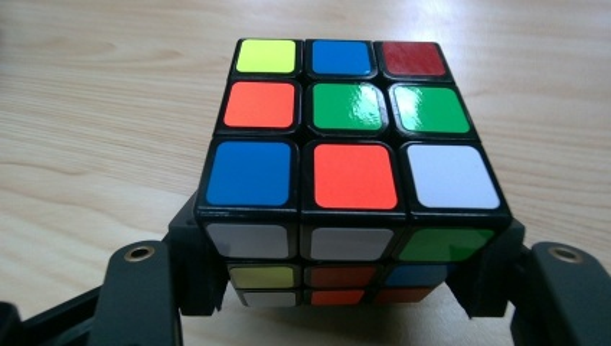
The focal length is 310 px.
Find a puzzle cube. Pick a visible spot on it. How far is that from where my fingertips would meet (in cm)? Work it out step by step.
Where the fingertips would meet: at (329, 191), depth ≈ 11.2 cm
Puzzle cube: at (346, 166), depth ≈ 6.2 cm
Ahead = object depth - fingertip depth = 6.2 - 11.2 = -5.0 cm
Right of the fingertips ≈ -0.1 cm
Down from the fingertips ≈ -0.8 cm
Straight-line distance = √(ahead² + right² + down²) = √((-5.0)² + (-0.1)² + (-0.8)²) = 5.1 cm
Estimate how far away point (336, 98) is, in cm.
7.2
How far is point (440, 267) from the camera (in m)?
0.072
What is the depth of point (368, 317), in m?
0.108
